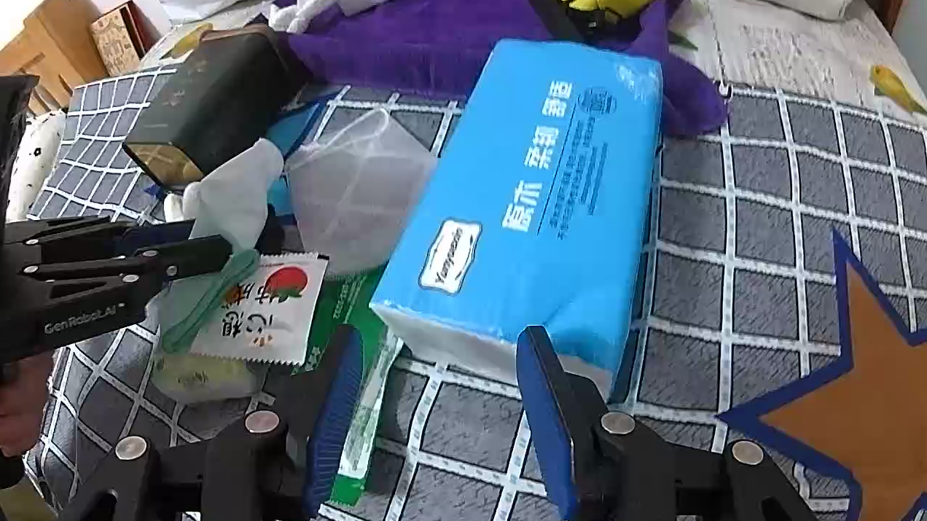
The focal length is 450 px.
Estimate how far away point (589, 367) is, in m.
0.13
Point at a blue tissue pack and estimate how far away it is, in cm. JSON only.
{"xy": [533, 201], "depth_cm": 15.7}
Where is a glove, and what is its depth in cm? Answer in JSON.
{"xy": [237, 186], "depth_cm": 21.4}
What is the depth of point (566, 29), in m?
0.28
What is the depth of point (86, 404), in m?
0.20
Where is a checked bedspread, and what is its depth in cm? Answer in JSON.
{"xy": [795, 179], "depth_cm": 19.0}
